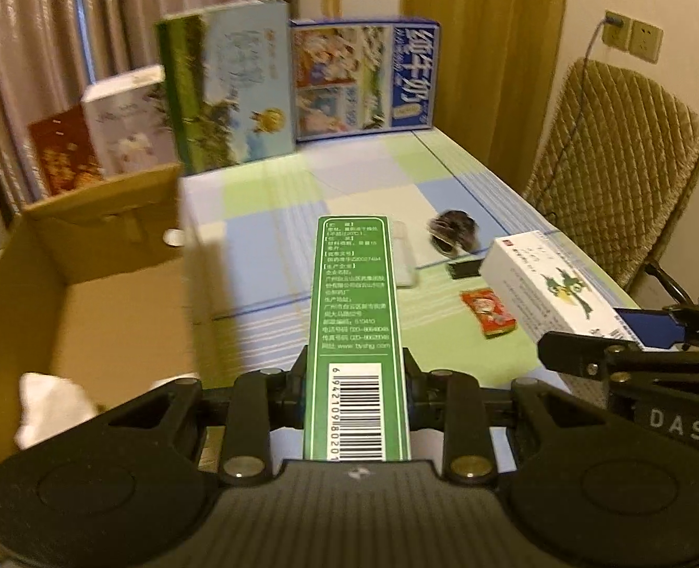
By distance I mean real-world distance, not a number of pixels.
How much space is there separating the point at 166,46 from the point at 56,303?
386 millimetres

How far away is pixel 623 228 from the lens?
74.8cm

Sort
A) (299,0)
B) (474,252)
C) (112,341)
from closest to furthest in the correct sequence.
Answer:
(112,341) → (474,252) → (299,0)

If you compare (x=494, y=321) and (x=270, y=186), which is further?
(x=270, y=186)

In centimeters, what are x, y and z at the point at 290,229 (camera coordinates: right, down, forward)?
(-7.9, -7.1, 51.0)

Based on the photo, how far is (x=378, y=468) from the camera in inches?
2.48

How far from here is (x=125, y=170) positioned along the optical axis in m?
0.548

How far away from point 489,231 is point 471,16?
1.821ft

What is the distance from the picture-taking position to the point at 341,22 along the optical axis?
1.800ft

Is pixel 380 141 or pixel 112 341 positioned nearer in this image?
pixel 112 341

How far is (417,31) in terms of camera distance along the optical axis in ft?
1.922

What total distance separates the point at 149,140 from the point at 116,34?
3.139 ft

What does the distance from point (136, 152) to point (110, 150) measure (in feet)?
0.150

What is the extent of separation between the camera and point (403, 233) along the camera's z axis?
50.4 centimetres

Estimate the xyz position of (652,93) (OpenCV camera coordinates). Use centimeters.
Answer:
(66.2, -40.6, 58.0)

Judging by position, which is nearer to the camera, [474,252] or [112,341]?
[112,341]

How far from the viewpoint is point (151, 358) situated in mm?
359

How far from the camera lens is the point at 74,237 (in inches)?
15.03

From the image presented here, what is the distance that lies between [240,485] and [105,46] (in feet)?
5.109

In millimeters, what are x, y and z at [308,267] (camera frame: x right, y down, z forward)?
(-48, -20, 459)

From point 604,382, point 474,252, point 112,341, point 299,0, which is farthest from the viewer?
point 299,0

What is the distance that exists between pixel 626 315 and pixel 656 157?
0.758 m

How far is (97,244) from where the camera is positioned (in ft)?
1.314
